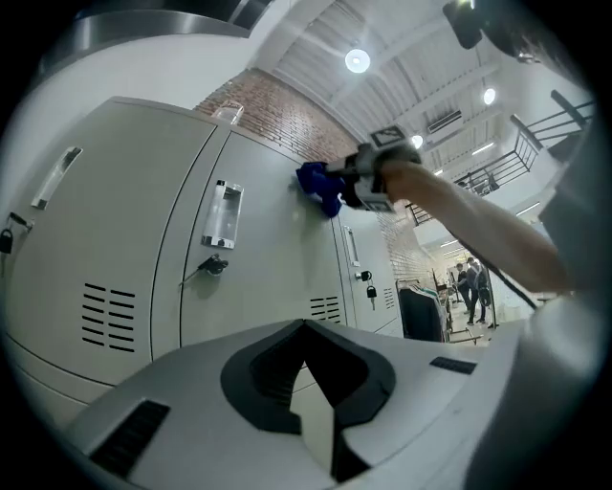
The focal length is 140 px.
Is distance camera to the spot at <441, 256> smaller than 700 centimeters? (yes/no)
Yes.
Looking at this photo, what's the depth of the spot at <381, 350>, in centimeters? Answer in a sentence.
Along the camera's viewing axis, the spot at <381, 350> is 5.8 centimeters out.
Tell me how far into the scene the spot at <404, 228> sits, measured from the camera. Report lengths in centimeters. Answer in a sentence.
The distance from the camera to the spot at <404, 228> is 292.9 centimeters.
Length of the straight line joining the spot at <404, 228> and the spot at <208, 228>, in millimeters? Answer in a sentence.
The 3D distance between the spot at <404, 228> and the spot at <208, 228> comes to 3649 millimeters.
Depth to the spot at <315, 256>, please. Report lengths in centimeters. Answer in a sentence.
Looking through the camera, the spot at <315, 256> is about 25.9 centimeters away.
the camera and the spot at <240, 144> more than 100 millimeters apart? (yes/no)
Yes.
